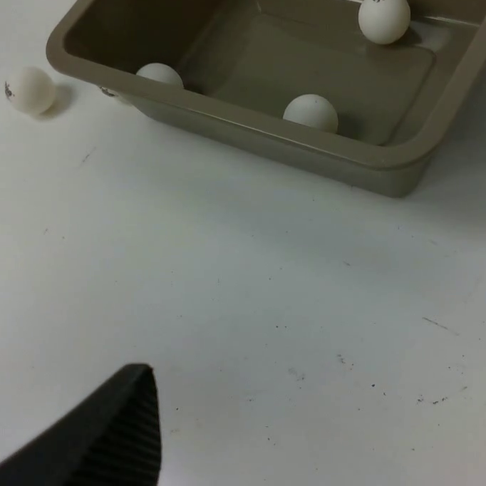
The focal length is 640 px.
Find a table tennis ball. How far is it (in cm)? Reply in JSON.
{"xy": [311, 110], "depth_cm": 45.1}
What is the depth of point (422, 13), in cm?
53.0
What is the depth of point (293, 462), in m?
0.379
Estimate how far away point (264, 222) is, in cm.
47.0
